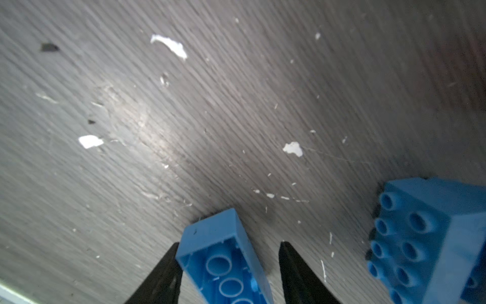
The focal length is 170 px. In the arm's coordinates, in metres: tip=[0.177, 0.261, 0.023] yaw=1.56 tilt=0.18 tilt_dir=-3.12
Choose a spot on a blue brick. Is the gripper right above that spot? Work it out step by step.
Blue brick: at (223, 231)
Going straight down, the gripper lands at: (231, 250)
Offset right in the picture ≈ -0.004 m
Offset up in the picture ≈ 0.019 m
Picture right, in the arm's axes = (cos(yaw), sin(yaw)) = (cos(1.56), sin(1.56)) = (0.011, 1.000)
Picture up, in the arm's axes = (-sin(yaw), cos(yaw)) = (-1.000, 0.011)
Move = offset right * picture right + offset up * picture up = -0.004 * (0.011, 1.000) + 0.019 * (-1.000, 0.011) = (-0.019, -0.004) m
New position = tip + move = (0.177, 0.261) + (-0.019, -0.004) = (0.158, 0.257) m
Length of the move = sqrt((-0.019)^2 + (-0.004)^2) = 0.019 m
Lined up (within 0.02 m)? 0.019 < 0.02, so yes
